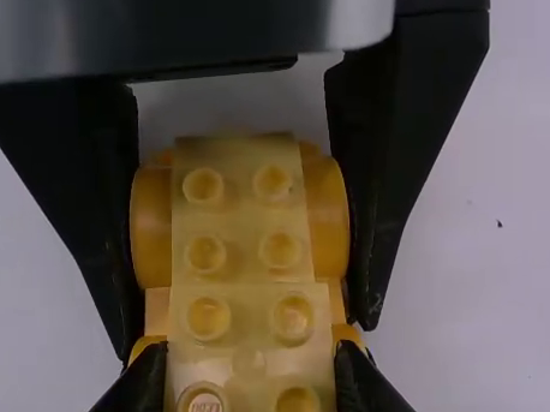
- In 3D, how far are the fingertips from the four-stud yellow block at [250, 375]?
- 0.9 centimeters
